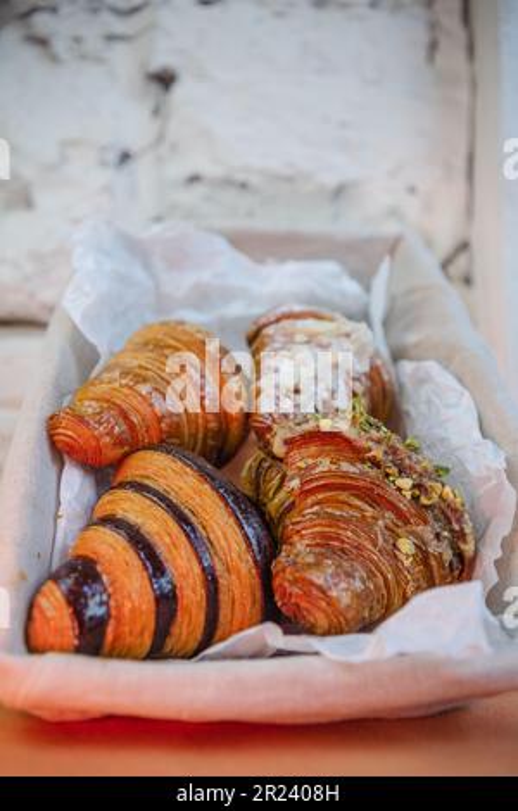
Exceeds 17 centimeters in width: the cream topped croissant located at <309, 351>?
nope
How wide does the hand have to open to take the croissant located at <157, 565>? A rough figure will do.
8 centimeters
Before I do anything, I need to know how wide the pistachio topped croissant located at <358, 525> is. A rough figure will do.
9 centimeters
